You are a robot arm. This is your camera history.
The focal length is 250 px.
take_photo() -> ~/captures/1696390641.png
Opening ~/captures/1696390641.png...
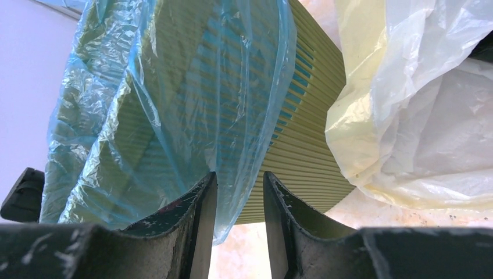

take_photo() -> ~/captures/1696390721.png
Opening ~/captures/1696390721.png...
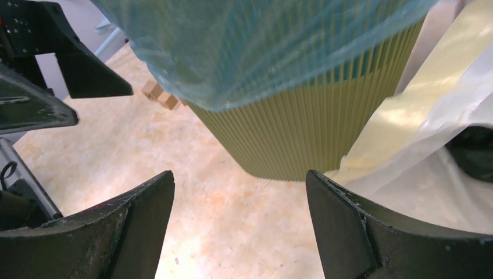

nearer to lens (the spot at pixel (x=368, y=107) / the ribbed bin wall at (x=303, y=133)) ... The spot at pixel (x=368, y=107)
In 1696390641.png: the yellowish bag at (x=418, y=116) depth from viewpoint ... 17 cm
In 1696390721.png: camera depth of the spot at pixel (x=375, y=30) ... 13 cm
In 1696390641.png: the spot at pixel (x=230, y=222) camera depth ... 18 cm
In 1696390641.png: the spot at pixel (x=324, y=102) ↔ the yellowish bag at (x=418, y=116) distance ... 7 cm
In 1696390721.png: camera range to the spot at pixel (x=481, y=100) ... 14 cm
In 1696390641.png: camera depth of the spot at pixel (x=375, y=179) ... 25 cm
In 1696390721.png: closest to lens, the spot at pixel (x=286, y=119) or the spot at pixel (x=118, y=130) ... The spot at pixel (x=286, y=119)
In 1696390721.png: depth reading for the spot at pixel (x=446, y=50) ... 16 cm
